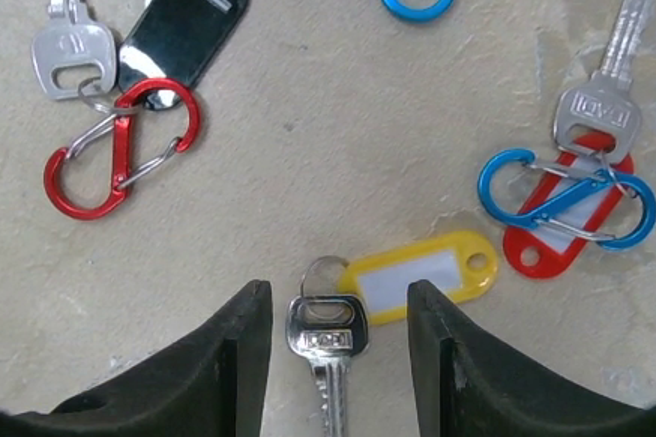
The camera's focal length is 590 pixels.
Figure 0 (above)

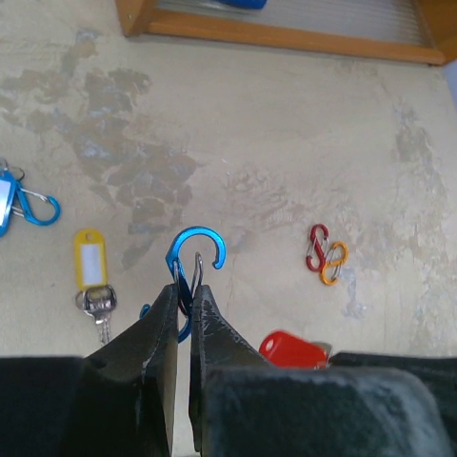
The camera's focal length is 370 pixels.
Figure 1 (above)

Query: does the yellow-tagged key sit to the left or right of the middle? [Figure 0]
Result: right
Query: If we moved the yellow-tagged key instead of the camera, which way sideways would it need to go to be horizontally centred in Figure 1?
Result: right
